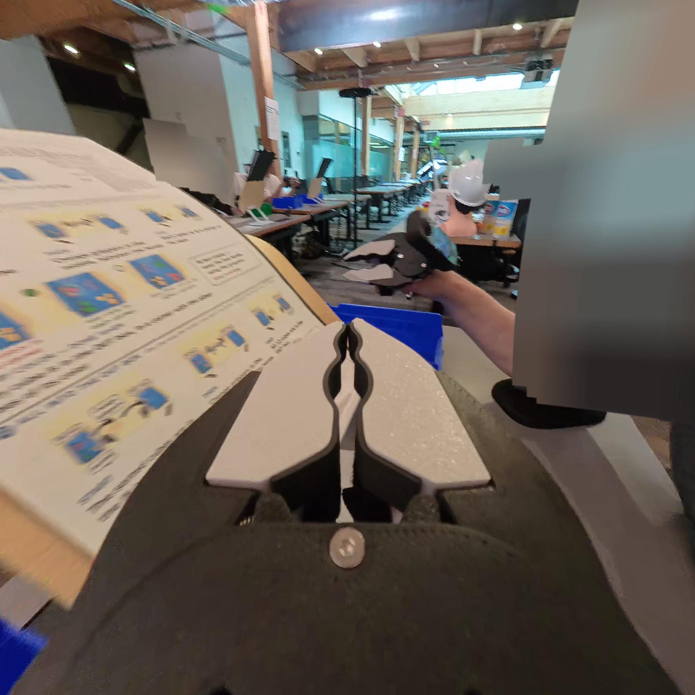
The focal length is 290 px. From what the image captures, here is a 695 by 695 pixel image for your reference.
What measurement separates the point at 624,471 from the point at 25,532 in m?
0.644

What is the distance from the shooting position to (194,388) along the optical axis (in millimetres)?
219

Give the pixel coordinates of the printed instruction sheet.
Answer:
(131, 300)

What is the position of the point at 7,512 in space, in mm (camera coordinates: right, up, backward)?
(-156, -76, -134)

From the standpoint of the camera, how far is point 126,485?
167 millimetres

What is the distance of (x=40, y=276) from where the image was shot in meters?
0.190

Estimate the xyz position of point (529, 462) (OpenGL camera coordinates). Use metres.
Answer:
(0.042, -0.026, -0.067)

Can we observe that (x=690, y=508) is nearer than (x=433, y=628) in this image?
No

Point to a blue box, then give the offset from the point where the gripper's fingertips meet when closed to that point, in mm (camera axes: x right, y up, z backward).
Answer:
(398, 327), offset (123, 38, -559)

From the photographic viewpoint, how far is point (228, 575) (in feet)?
0.150

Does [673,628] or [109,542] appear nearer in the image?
[109,542]

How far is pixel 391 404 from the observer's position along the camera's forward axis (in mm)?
82

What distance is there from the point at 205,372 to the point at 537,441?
0.517 meters

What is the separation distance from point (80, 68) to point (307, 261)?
5.298 m

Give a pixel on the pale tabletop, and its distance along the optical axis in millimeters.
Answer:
(466, 349), 736 millimeters

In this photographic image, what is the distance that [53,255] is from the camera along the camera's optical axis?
20.3 centimetres

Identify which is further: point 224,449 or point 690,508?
point 690,508

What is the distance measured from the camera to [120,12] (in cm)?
373.0

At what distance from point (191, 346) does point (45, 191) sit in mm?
175

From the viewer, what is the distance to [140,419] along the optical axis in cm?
18.6
